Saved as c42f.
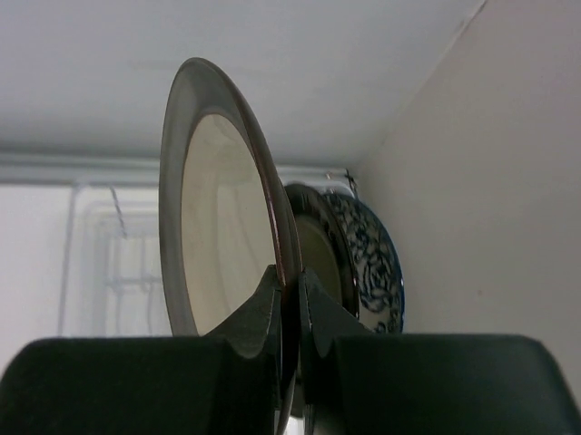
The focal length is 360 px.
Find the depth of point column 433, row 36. 42 cm
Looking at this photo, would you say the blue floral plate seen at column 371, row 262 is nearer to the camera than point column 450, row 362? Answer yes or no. no
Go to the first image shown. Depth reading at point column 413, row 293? 52 cm
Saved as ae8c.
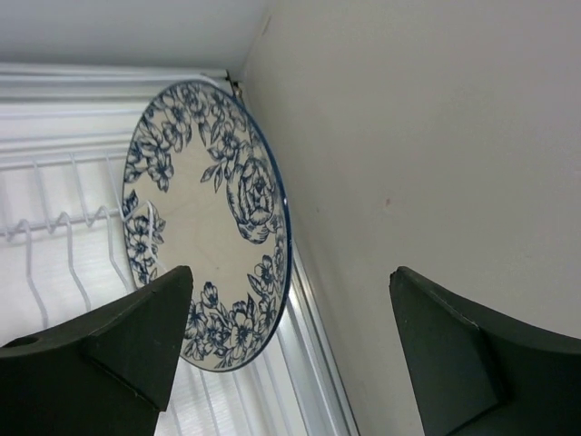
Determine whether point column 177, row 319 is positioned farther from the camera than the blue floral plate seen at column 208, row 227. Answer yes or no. no
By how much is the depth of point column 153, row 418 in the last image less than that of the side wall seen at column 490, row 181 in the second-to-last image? 28 cm
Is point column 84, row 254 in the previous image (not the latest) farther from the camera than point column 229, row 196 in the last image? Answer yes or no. yes
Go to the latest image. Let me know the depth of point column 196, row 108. 25 cm
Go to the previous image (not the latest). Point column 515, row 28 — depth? 36 cm
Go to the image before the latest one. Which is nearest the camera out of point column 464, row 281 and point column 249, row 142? point column 249, row 142
